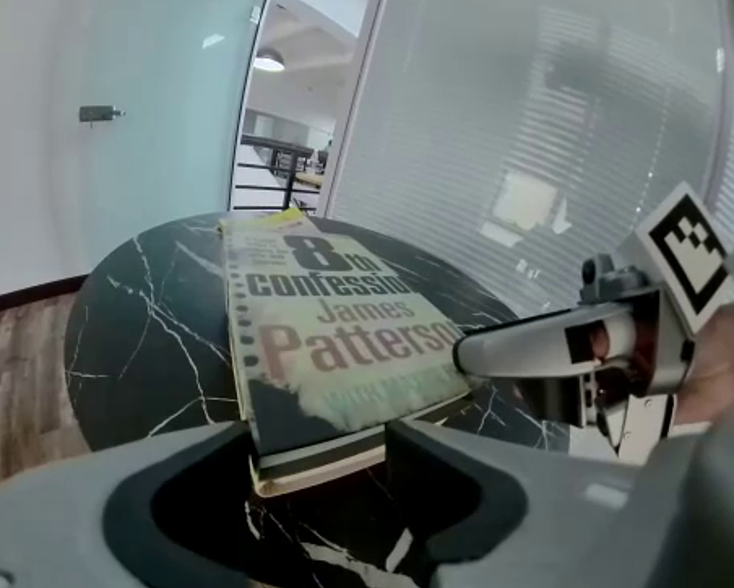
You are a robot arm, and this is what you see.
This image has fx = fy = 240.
extra camera distance point 122,151 compared to point 129,340 - 66.1 centimeters.
farther object (point 133,239 | point 159,419) - Point 133,239.
nearest to cam (point 382,413|point 338,202) - Point 382,413.
point 414,320 distance to camera - 15.9 centimeters.
